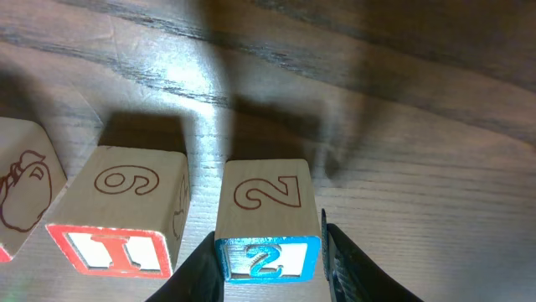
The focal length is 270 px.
- Which way should a wrist camera swing, right or left, to re-center its view from the cube at pixel (32, 180) to the block at pixel (115, 222)?
Options: left | right
- right
- Ignoring the half of the frame that the cube at pixel (32, 180) is missing from, which half remains to look at, right or left?
Options: right | left
- left
- Pulling the block at pixel (115, 222) to centre it in the picture: is the leading edge its left or right side?
Options: left | right
- right
